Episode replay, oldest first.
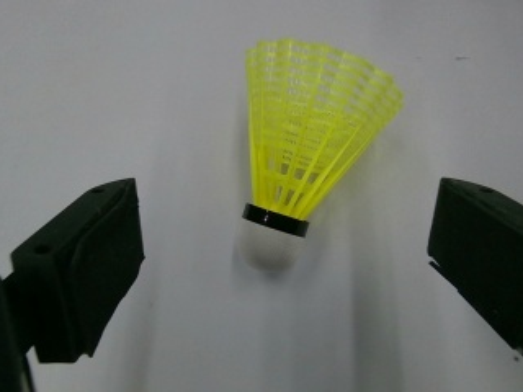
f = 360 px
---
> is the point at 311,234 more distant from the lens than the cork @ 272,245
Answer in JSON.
{"result": true}
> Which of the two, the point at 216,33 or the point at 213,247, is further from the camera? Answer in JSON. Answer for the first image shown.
{"result": "point at 216,33"}
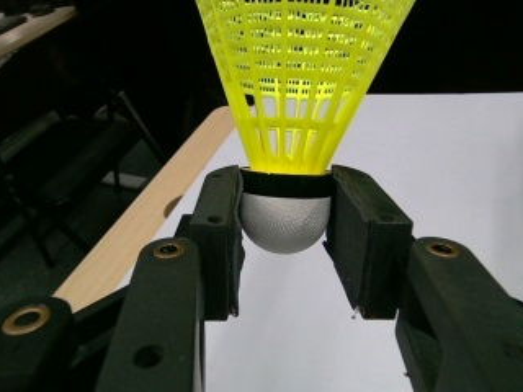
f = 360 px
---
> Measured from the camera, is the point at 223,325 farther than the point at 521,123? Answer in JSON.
{"result": false}
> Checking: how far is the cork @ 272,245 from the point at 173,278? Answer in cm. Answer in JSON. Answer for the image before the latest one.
{"result_cm": 5.2}
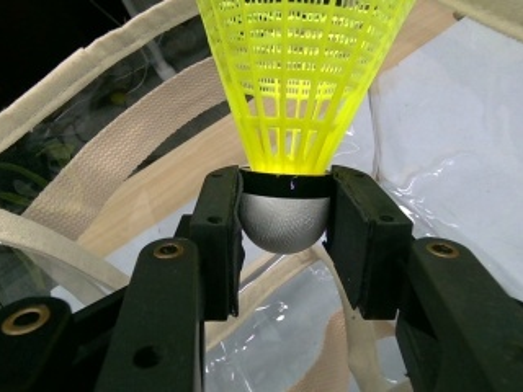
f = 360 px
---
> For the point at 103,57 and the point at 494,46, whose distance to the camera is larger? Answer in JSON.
{"result": "point at 494,46"}
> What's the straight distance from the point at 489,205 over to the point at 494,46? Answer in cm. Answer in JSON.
{"result_cm": 18.7}
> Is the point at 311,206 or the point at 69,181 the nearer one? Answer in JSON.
{"result": "point at 311,206"}
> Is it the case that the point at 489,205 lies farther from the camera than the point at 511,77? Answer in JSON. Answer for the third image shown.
{"result": false}
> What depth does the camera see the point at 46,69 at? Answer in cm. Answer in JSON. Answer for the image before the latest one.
{"result_cm": 90.1}
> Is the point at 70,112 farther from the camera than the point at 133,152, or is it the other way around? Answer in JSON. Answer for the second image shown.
{"result": "point at 133,152"}
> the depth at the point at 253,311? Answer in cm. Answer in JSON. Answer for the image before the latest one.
{"result_cm": 31.3}
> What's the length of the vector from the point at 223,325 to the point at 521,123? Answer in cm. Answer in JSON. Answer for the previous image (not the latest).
{"result_cm": 39.7}
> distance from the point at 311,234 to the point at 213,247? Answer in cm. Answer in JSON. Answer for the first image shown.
{"result_cm": 4.4}
